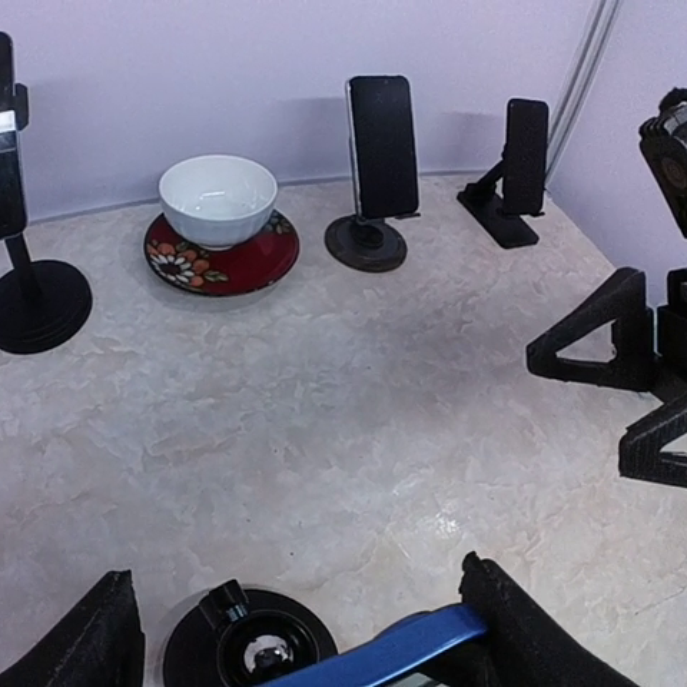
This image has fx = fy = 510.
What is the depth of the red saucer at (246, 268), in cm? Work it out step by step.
True size ≈ 15.2 cm
Edges: (147, 257), (298, 251)
Size in pixels = √((298 − 147)² + (257 − 251)²) = 151 px
Depth = focal length × true size / size in pixels = 510 × 15.2 / 151 = 51.3 cm
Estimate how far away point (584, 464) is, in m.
0.404
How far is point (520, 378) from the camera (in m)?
0.460
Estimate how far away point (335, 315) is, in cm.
48.5
